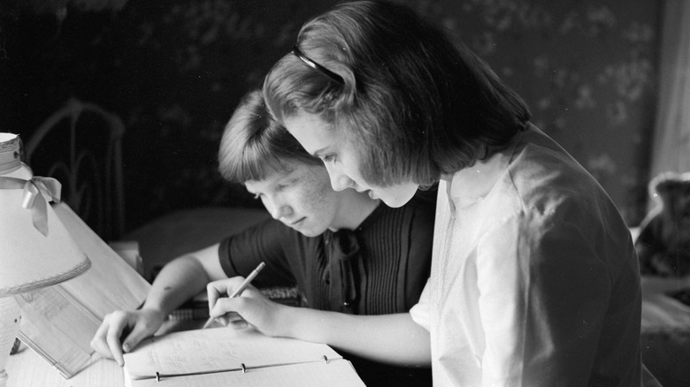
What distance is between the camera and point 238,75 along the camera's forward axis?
1.44 meters

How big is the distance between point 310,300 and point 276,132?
0.37 meters

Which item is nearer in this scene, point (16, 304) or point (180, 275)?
point (16, 304)

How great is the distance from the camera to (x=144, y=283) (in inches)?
58.4

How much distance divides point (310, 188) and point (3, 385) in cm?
56

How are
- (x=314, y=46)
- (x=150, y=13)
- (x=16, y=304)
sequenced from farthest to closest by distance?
1. (x=150, y=13)
2. (x=16, y=304)
3. (x=314, y=46)

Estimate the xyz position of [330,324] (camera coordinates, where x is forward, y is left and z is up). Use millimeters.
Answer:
(1243, 24, -219)

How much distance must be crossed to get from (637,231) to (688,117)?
0.87 feet

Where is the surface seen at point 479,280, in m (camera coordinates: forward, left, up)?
(0.84, -0.15, -0.10)

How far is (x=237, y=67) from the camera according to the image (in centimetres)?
144

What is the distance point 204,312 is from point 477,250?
2.48 ft

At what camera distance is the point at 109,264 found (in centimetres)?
146

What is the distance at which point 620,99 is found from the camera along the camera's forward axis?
5.07 ft

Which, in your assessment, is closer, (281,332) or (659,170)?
(281,332)

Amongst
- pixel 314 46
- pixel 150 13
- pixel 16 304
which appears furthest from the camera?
pixel 150 13

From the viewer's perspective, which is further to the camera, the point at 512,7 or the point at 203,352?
the point at 512,7

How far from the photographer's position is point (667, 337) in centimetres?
165

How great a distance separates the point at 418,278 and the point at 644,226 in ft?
2.01

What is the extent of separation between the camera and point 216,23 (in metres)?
1.41

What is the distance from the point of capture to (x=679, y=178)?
1609 millimetres

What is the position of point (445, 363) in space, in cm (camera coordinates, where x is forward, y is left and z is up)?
(101, -14, -23)

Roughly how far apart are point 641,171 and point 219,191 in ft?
2.93

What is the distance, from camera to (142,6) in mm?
1385
